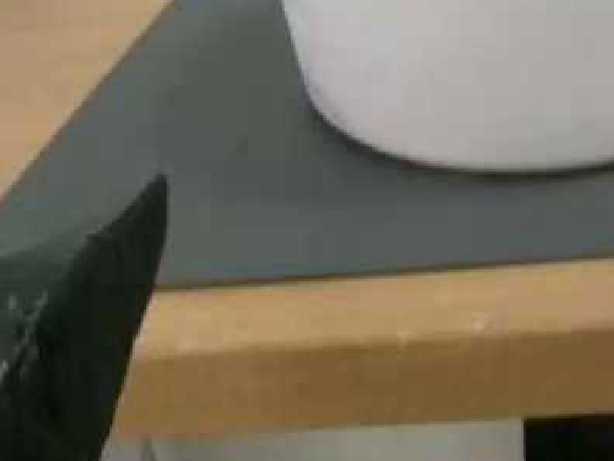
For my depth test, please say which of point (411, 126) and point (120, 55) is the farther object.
Point (120, 55) is deeper.
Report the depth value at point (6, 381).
I'd estimate 87mm.
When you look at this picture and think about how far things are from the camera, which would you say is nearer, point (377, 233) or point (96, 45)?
Closer: point (377, 233)
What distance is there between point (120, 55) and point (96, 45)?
My estimate is 23mm.
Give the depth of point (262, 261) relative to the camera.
Maybe 229mm.
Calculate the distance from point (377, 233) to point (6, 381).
Best guess: 152mm.
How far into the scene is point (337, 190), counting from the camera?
Close to 252mm.
